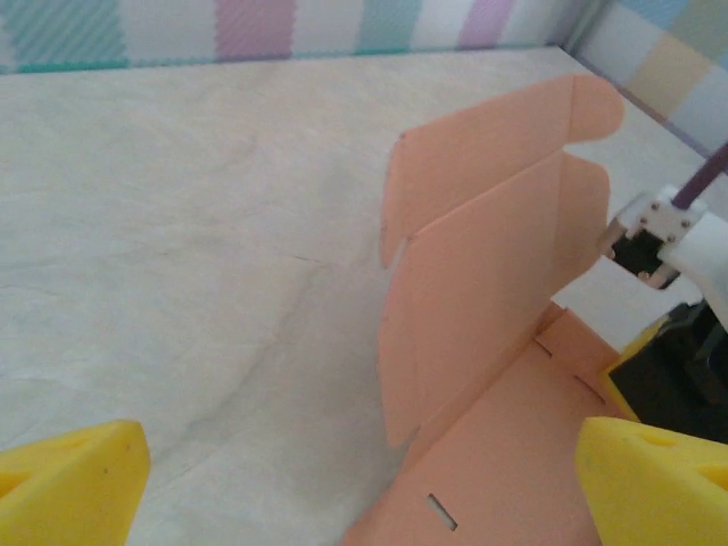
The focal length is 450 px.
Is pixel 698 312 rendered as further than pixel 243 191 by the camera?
No

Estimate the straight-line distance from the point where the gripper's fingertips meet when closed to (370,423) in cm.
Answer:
17.1

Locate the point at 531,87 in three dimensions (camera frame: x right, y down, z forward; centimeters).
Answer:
(7.9, -8.5, 20.2)

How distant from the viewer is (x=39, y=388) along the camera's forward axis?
22.4cm

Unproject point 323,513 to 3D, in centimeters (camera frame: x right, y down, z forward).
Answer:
(-1.7, 11.9, 22.1)

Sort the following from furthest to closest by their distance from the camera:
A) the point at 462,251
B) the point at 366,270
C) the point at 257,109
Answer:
1. the point at 257,109
2. the point at 366,270
3. the point at 462,251

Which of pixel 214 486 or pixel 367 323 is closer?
pixel 214 486

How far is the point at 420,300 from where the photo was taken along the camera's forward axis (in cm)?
18.4

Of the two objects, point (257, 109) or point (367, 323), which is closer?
point (367, 323)

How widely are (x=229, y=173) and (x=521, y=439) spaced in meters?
0.28

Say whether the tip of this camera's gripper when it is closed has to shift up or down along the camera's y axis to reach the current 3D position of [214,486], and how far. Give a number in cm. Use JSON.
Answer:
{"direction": "down", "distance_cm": 6.8}

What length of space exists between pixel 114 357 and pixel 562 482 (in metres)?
0.27

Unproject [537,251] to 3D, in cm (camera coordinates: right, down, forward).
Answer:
(10.5, -1.3, 25.9)

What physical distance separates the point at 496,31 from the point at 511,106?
0.56 metres

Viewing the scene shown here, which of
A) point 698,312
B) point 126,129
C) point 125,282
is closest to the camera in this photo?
point 698,312

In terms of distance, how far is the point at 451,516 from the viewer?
23.4cm

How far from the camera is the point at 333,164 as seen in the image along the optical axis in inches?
15.43

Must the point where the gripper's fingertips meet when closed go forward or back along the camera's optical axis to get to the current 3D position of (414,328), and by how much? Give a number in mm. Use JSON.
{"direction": "forward", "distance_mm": 93}

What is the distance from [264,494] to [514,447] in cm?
14.8

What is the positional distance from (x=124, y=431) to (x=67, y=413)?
172 mm

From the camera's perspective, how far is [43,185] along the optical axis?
0.989 feet

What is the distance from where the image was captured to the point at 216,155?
36.2 cm

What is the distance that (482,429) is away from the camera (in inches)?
10.60

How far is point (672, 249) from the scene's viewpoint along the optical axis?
207mm

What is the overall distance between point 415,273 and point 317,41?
0.44m

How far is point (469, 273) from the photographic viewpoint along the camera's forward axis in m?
0.21

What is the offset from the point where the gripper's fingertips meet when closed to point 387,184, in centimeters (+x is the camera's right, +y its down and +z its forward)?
(0.9, -6.4, 5.2)
